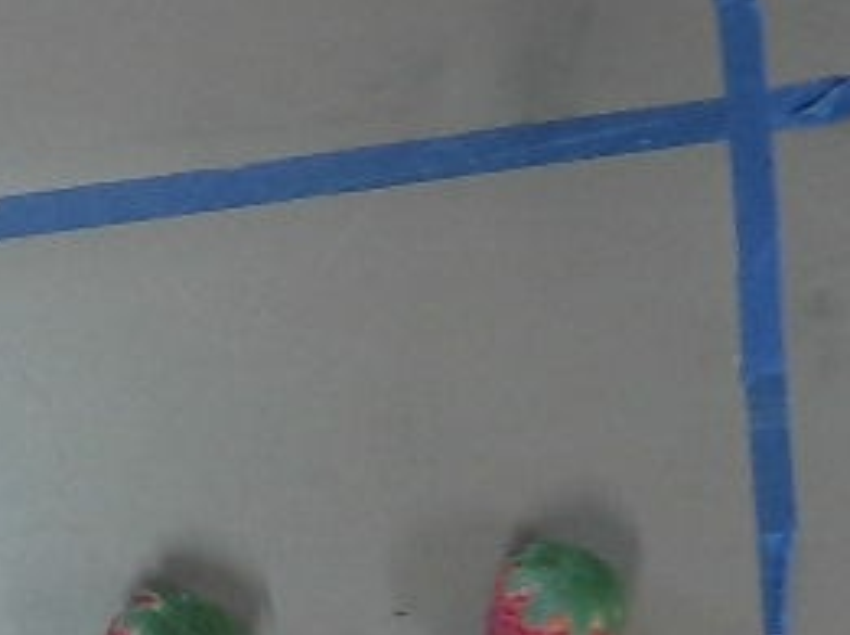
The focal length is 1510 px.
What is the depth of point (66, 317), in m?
0.352
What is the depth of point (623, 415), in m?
0.359
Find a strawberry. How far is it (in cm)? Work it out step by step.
Pixel: (555, 613)
Edges: (493, 601), (621, 627)
Apparent size = √((621 − 493)² + (627 − 601)²) = 131 px
Real size ≈ 2.9 cm
Distance from the camera = focal length × real size / apparent size = 1510 × 2.9 / 131 = 33.4 cm
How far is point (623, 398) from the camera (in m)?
0.359
